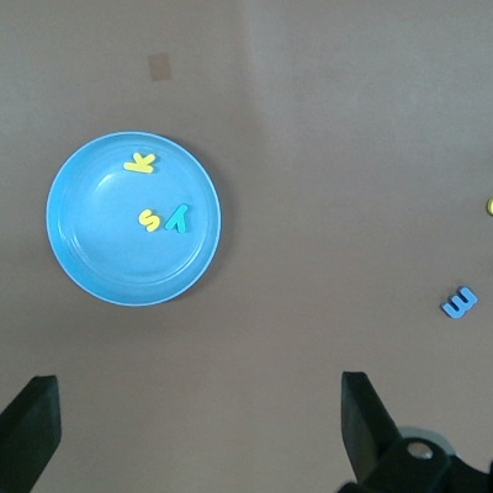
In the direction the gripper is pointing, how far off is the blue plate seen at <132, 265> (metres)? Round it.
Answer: 0.40
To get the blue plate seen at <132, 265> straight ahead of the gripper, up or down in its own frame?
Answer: down
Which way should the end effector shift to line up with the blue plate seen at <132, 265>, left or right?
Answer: left
